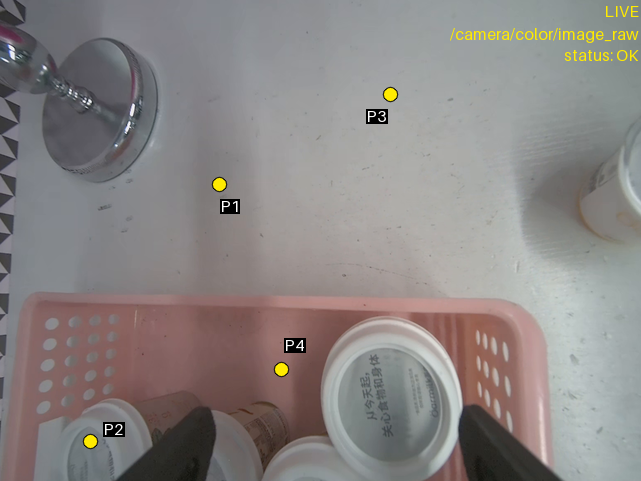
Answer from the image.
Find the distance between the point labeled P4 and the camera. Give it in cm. 22.7
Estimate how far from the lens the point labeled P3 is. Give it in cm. 23.5
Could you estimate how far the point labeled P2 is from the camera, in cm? 18.6
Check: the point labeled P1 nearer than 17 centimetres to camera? No
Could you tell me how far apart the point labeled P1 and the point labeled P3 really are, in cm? 17.3
